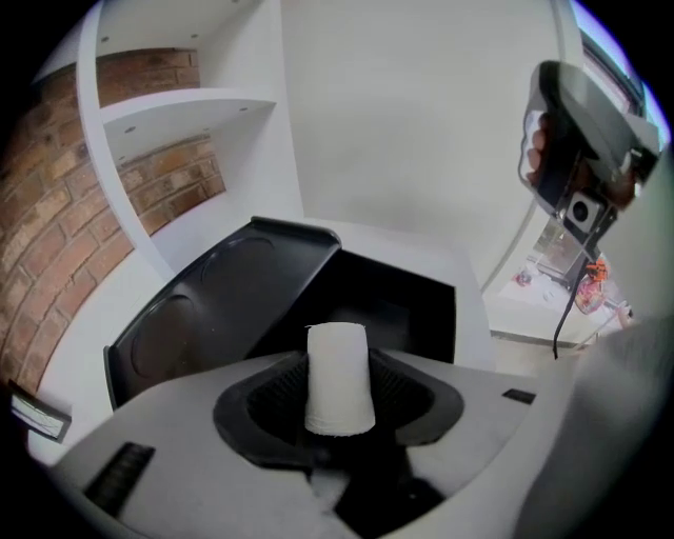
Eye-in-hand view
Operator: how far away is the point at [452, 238] from the camera in this shot
Robot: Roughly 0.334 metres.
Operator: i need the depth for the point at [264, 192]
Robot: Roughly 0.346 metres.
Operator: Tell me the distance between the camera and the point at [405, 162].
Robot: Roughly 0.280 metres.
